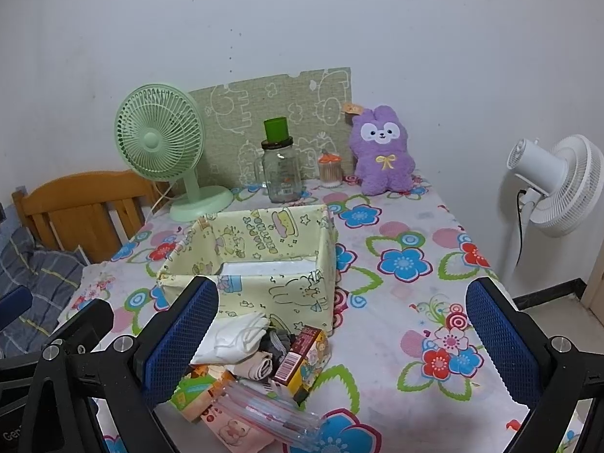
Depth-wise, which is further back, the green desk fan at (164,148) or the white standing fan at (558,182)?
the white standing fan
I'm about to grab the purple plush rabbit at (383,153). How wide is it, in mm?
122 millimeters
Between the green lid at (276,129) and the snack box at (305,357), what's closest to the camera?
the snack box
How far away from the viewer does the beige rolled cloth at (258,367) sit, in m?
0.227 meters
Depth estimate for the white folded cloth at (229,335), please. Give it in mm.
252 millimeters
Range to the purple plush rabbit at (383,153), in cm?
64.7 centimeters
